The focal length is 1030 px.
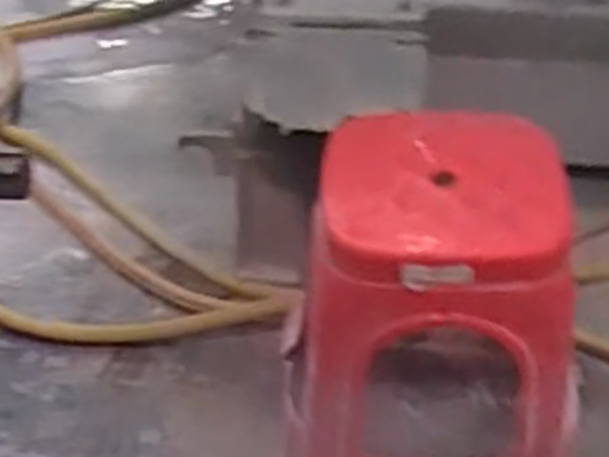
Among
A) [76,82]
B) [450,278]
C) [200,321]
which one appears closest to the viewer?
[450,278]

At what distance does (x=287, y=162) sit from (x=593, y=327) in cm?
56.3

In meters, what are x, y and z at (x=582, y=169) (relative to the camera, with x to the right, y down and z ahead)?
(0.498, -0.106, 1.863)

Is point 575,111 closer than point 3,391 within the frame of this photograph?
No

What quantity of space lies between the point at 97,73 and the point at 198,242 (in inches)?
22.34

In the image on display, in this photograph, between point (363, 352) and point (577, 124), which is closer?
point (363, 352)

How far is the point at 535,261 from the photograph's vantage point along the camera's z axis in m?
1.141

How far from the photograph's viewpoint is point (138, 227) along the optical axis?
6.240 feet

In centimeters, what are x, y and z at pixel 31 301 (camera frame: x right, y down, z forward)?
(-47.4, 12.7, 177.2)

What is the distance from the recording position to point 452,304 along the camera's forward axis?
1.159m

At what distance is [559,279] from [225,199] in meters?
0.796

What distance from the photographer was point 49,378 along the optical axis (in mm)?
1629

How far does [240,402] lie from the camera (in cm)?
164.7

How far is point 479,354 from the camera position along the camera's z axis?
161.6 cm

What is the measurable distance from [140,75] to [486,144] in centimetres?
114.7

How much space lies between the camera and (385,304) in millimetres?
1174

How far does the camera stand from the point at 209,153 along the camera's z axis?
1.735m

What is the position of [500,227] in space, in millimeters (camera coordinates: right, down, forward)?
(231, -1, 1219)

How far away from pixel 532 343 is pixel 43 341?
0.855 metres

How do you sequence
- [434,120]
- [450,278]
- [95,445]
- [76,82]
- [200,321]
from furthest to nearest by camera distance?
[76,82] > [200,321] > [95,445] > [434,120] > [450,278]

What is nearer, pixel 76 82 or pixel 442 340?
pixel 442 340

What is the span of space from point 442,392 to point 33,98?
108.8 cm

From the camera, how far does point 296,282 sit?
168.8 centimetres
